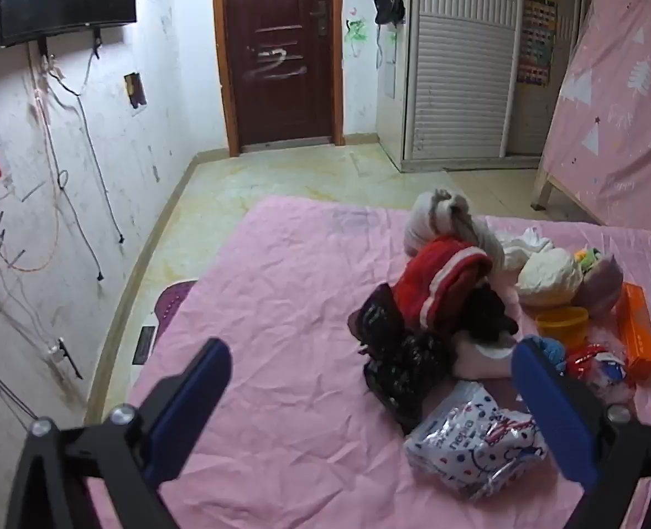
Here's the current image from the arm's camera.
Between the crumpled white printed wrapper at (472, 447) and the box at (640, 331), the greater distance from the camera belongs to the box.
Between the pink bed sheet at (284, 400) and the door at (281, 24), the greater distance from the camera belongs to the door.
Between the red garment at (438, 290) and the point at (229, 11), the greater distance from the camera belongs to the point at (229, 11).
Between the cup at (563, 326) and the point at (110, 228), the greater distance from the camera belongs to the point at (110, 228).
